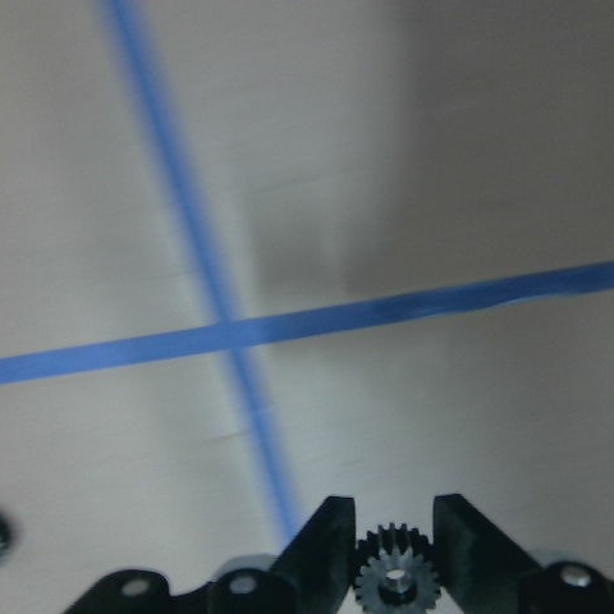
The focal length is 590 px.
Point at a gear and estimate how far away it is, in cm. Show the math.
Location: (395, 581)
Edges: (356, 568), (434, 568)
Apparent size = 434 − 356 = 78 px
True size ≈ 1.8 cm
Depth = focal length × true size / apparent size = 590 × 1.8 / 78 = 13.6 cm
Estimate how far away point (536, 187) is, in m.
0.19
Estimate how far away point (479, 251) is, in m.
0.20
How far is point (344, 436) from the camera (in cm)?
22.2
